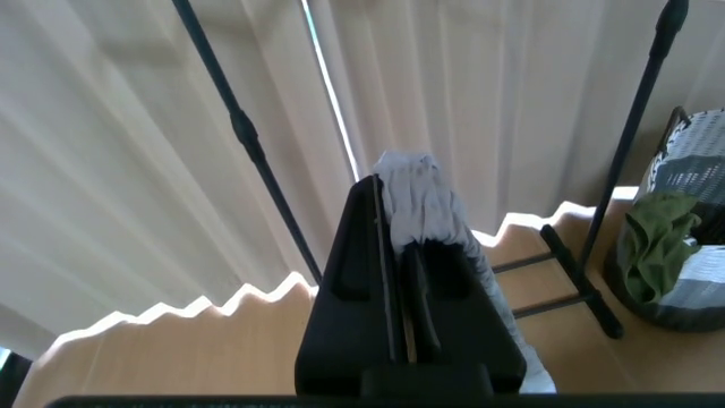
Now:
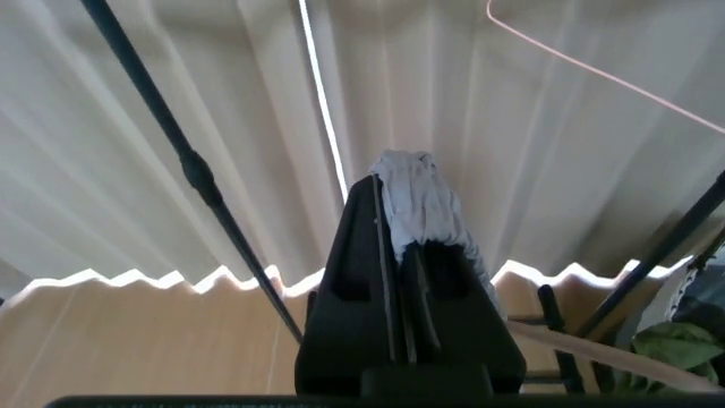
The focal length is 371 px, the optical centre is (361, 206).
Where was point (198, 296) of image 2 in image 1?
[226, 318]
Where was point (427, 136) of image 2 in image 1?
[419, 102]
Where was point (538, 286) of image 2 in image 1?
[539, 229]
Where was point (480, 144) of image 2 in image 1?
[462, 97]
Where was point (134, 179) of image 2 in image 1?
[159, 196]
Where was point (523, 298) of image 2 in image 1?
[529, 242]
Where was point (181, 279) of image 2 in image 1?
[208, 304]
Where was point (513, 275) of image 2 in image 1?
[515, 227]
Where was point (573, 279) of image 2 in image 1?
[568, 216]
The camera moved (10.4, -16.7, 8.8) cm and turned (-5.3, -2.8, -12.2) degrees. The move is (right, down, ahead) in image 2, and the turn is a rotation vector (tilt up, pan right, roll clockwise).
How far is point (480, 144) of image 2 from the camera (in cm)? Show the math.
Same point in image 1: (462, 97)
Lens distortion: small
Without the rotation = (462, 97) rotated by (5.3, 2.8, 12.2) degrees = (511, 84)
Parallax in y = 84 - 144 = -60 px
Pixels from centre = 84 - 206 = -122 px
Depth = (focal length * move down - pixels from centre * move ahead) / parallax = (371 * (-16.7) - (-122) * 8.8) / (-60) = (-6195.7 - (-1073.6)) / (-60) = -5122.1 / (-60) = 85.4 cm
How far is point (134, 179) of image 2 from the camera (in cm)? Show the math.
Same point in image 1: (159, 196)
Lens distortion: small
Without the rotation = (159, 196) rotated by (5.3, 2.8, 12.2) degrees = (190, 122)
Parallax in y = 122 - 179 = -57 px
Pixels from centre = 122 - 206 = -84 px
Depth = (focal length * move down - pixels from centre * move ahead) / parallax = (371 * (-16.7) - (-84) * 8.8) / (-57) = (-6195.7 - (-739.2)) / (-57) = -5456.5 / (-57) = 95.7 cm
